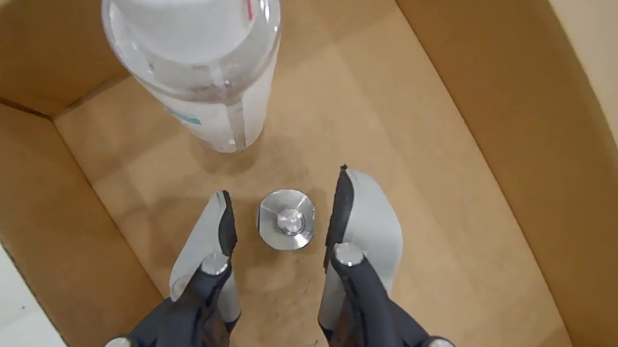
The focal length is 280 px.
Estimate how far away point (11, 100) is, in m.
0.12
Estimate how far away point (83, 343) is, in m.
0.09
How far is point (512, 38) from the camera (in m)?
0.12
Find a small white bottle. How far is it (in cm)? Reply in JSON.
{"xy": [192, 5], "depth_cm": 4.3}
